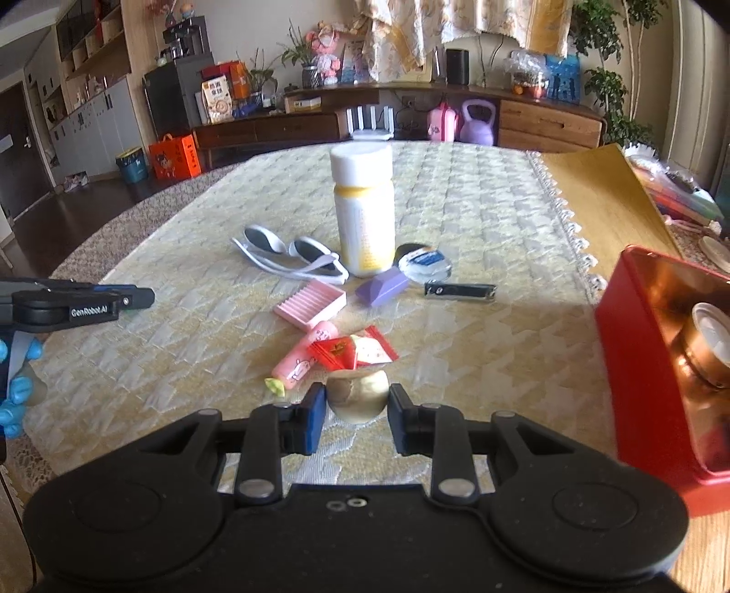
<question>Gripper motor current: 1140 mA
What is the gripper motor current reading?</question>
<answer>1140 mA</answer>
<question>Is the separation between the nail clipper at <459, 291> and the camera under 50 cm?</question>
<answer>yes</answer>
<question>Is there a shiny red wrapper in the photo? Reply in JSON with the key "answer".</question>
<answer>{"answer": "yes"}</answer>
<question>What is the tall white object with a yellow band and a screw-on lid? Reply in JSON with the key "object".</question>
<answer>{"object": "bottle"}</answer>
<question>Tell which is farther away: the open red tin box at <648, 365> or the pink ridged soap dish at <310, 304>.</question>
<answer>My answer is the pink ridged soap dish.</answer>
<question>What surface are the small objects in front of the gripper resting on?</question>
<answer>They are on a table covered with a pale patterned tablecloth.</answer>
